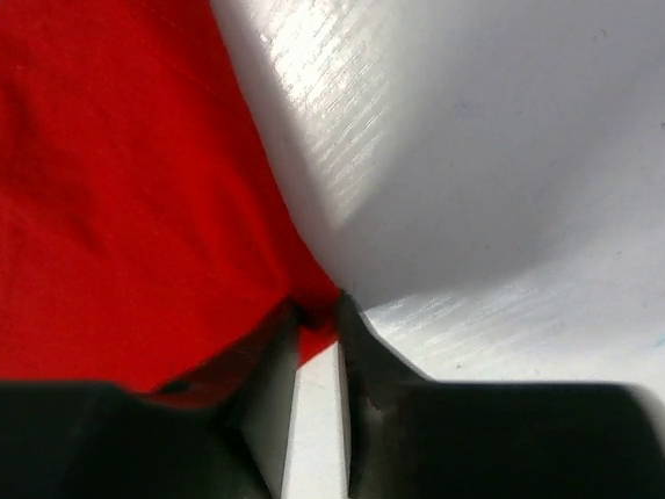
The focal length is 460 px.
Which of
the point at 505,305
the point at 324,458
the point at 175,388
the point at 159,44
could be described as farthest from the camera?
the point at 324,458

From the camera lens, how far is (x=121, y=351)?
0.20 metres

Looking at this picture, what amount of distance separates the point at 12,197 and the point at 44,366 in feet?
0.38

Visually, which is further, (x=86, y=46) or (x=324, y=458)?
(x=324, y=458)

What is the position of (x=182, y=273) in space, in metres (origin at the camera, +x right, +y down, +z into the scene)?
(-0.052, 0.008, 0.158)

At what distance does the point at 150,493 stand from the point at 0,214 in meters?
0.17

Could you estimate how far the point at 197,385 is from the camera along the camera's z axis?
0.08m

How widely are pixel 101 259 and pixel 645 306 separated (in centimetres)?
17.5

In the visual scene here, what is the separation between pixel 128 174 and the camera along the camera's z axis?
0.455 feet

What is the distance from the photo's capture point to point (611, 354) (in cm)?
13.2

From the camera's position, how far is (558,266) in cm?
12.0

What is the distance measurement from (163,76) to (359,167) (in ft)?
0.18

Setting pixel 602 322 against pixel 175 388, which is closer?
pixel 175 388

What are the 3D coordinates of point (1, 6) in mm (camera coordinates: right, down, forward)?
(-84, -62, 116)

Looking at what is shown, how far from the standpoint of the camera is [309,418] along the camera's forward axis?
19.7cm

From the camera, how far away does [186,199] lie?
0.14 metres

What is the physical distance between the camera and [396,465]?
0.130ft

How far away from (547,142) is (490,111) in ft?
0.05

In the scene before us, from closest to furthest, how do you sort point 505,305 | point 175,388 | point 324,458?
point 175,388 → point 505,305 → point 324,458

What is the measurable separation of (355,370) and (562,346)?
0.268 feet

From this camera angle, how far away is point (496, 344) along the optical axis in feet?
0.47

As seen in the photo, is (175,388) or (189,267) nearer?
(175,388)

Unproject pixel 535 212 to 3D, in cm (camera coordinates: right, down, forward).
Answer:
(5.0, -0.9, 11.2)
